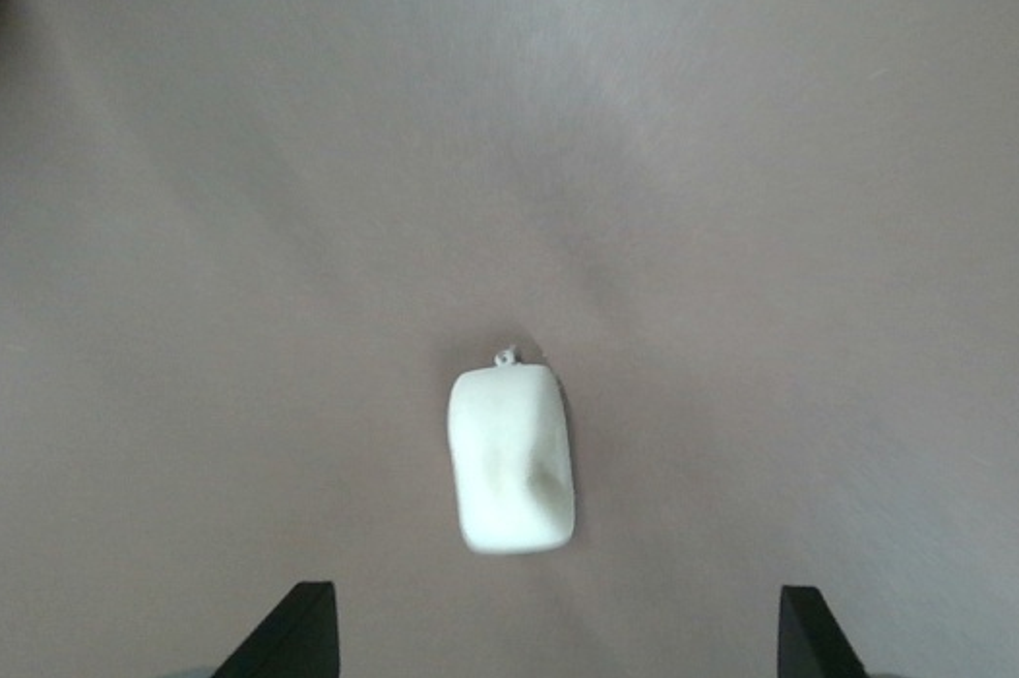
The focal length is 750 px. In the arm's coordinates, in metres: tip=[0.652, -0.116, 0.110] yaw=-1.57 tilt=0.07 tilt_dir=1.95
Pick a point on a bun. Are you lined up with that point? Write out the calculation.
Bun: at (512, 460)
Where the gripper would land: (598, 477)
Offset right in the image ≈ -0.025 m
Offset up in the image ≈ 0.016 m
Image right, in the arm's axes = (cos(yaw), sin(yaw)) = (cos(-1.57), sin(-1.57)) = (0.001, -1.000)
Image up, in the arm's axes = (-sin(yaw), cos(yaw)) = (1.000, 0.001)
Move = offset right * image right + offset up * image up = -0.025 * (0.001, -1.000) + 0.016 * (1.000, 0.001) = (0.016, 0.025) m
Goal = tip + move = (0.652, -0.116) + (0.016, 0.025) = (0.668, -0.091) m
Distance to move = sqrt(0.016^2 + 0.025^2) = 0.030 m
Lined up (within 0.02 m)? 0.030 >= 0.02, so no
